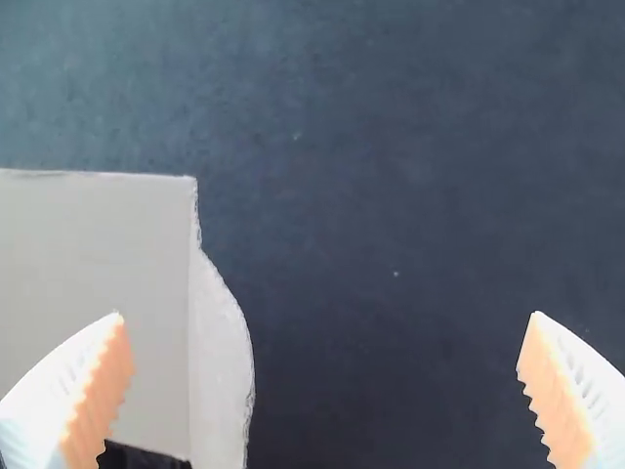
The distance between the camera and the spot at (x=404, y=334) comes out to 33.6 cm.
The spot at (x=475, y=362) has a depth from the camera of 32.8 cm.
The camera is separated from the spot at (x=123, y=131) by 39.2 cm.
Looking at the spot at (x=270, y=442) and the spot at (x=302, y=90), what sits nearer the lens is the spot at (x=270, y=442).
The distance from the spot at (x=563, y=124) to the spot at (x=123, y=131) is 35.9 cm.
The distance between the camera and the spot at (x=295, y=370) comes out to 32.7 cm.
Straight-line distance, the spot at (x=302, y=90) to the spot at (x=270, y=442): 26.0 cm.
